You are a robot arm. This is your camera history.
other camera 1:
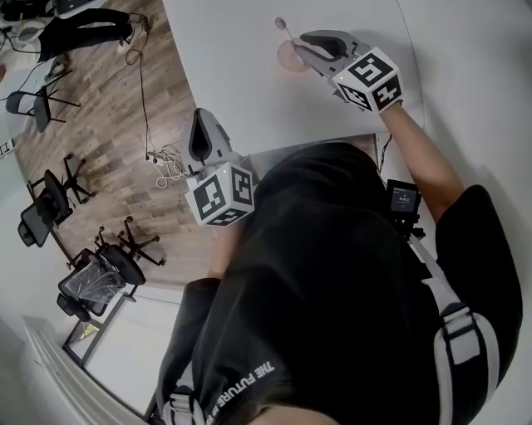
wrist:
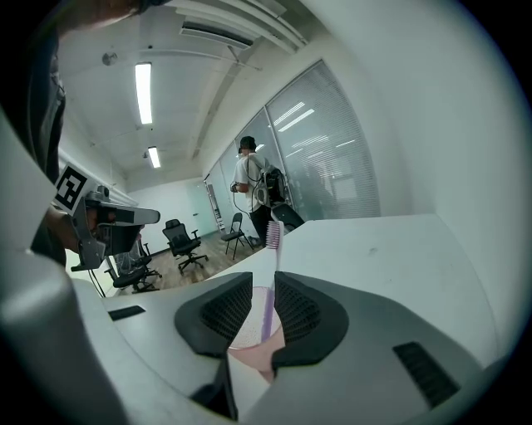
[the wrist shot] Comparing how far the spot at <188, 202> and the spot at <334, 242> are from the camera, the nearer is the spot at <334, 242>.
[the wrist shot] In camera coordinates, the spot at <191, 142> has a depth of 358 cm.
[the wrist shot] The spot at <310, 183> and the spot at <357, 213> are 68 cm apart.
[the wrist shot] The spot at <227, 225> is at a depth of 424 cm.
